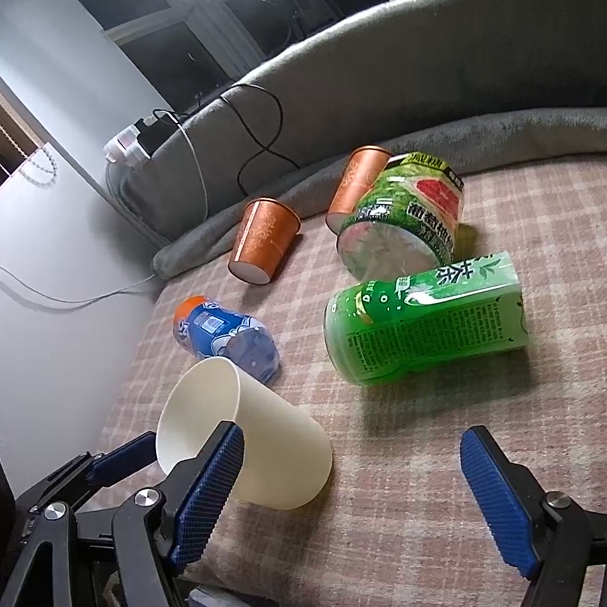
Question: In top-left-origin pixel coordinates, is the y of the white paper cup minus the y of the green bottle at (386, 331) negative or positive?
Answer: positive

Question: If a sheet slid horizontally across the camera's lens and covered the white paper cup before the green bottle at (386, 331), which side did it come in from, left or right?
Answer: left

Question: If a laser dot intended for the green bottle at (386, 331) fell on the white paper cup, would the dot be off to the left or right of where it should be?
Answer: left

